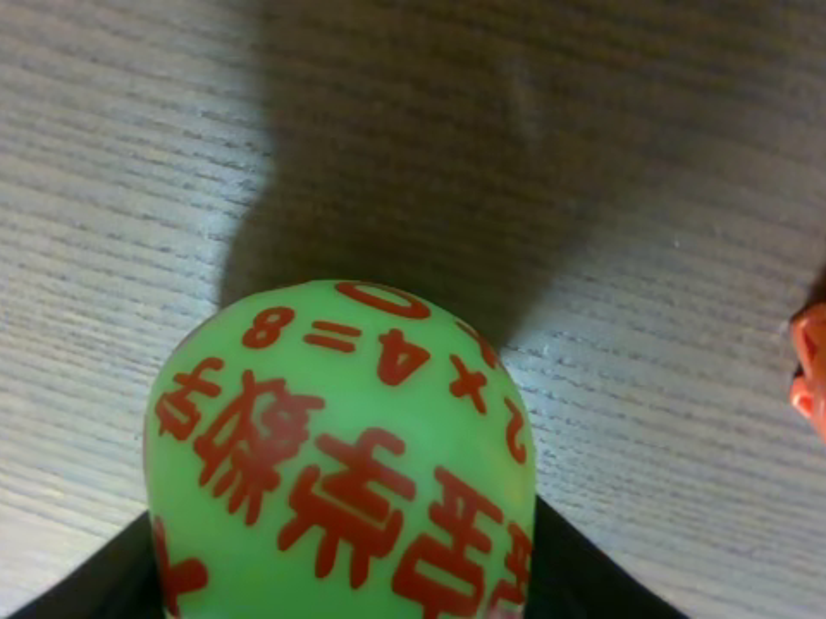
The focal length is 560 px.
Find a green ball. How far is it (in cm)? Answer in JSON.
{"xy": [341, 446], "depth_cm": 6.5}
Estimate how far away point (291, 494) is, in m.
0.06
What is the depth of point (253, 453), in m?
0.07
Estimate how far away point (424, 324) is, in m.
0.08
